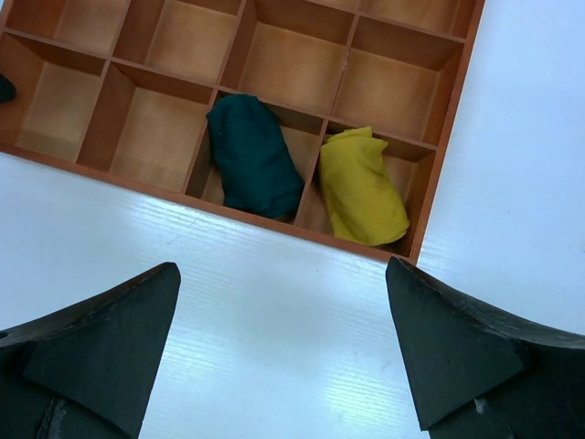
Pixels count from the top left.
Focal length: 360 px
Input: Which edge of the image, left or right, should be trimmed inward to remove the rolled dark teal sock at [254, 155] while keeping the rolled yellow sock at [361, 187]?
Output: left
Input: If I'm looking into the lens and want the rolled yellow sock at [361, 187] moved next to the rolled dark teal sock at [254, 155], do I move it to my left or right?
Output: right
